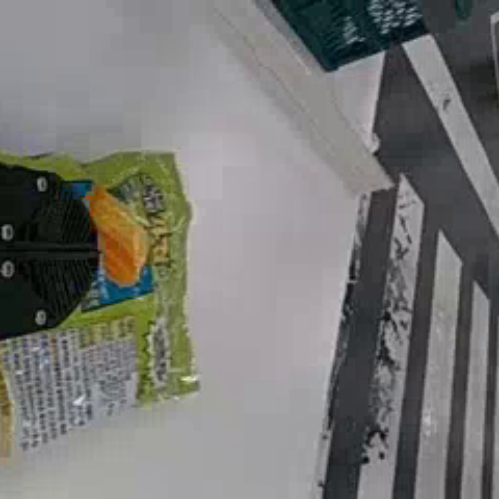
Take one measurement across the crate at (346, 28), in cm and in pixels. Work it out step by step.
True size ≈ 13.1 cm
Opposite edges: (298, 35), (423, 35)
Apparent size = 423 - 298 = 125 px
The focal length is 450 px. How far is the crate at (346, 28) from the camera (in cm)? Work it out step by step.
Distance from the camera = focal length · true size / apparent size = 450 · 13.1 / 125 = 47.2 cm
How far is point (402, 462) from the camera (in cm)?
249.4
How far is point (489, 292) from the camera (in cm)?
422.3
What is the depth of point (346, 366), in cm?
207.3
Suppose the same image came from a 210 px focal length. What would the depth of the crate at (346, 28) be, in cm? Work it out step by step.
Distance from the camera = focal length · true size / apparent size = 210 · 13.1 / 125 = 22.0 cm
